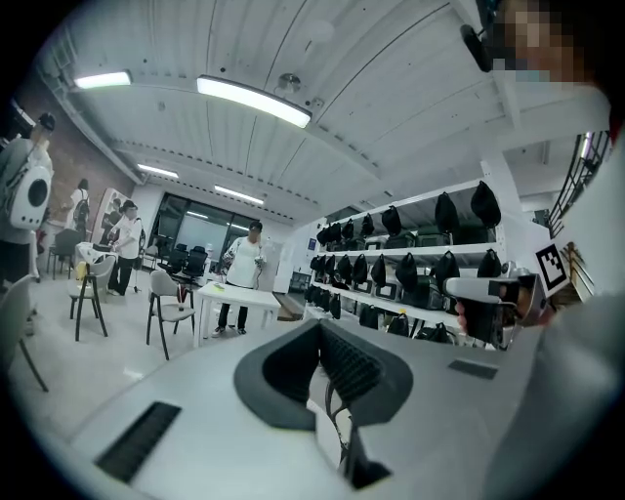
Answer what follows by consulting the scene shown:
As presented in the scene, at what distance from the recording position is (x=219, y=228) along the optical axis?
13.992 ft

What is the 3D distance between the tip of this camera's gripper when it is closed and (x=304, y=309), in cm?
367.8

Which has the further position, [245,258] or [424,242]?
[245,258]

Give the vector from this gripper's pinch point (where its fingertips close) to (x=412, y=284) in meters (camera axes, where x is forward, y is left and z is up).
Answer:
(0.767, -0.639, -0.193)

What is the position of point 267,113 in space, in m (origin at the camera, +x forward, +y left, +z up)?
(1.428, 0.620, 1.699)

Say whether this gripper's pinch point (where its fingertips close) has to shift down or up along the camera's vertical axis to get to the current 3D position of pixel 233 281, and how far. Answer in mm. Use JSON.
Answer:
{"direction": "down", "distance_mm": 393}

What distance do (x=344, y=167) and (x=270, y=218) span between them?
3361 millimetres

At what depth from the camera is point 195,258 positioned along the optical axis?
3396 millimetres

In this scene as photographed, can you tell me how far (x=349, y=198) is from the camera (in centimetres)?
294.3

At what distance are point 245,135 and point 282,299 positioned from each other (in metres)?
3.989

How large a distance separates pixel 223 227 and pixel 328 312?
4373 millimetres

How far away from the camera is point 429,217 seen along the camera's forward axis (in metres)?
1.206

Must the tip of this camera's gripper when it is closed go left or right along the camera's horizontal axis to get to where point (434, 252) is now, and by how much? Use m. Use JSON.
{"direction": "right", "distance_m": 0.760}

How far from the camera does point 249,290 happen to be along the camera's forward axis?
176.2cm

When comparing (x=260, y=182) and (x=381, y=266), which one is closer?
(x=381, y=266)

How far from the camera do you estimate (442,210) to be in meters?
0.750

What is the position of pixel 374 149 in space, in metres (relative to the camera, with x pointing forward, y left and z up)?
(1.752, -0.808, 1.368)

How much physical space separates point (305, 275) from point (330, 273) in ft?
12.430

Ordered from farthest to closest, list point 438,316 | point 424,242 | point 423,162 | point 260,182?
point 260,182, point 423,162, point 424,242, point 438,316

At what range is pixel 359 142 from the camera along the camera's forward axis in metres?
1.685

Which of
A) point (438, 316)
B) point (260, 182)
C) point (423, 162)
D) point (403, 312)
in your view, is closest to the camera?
point (438, 316)

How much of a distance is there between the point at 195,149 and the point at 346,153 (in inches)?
112.39

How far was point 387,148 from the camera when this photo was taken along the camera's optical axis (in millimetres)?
1677

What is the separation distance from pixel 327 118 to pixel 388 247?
1655 millimetres

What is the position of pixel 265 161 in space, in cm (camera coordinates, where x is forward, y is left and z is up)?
(241.0, 94.0, 159.5)

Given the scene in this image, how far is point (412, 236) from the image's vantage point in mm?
1199

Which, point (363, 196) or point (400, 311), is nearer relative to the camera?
point (400, 311)
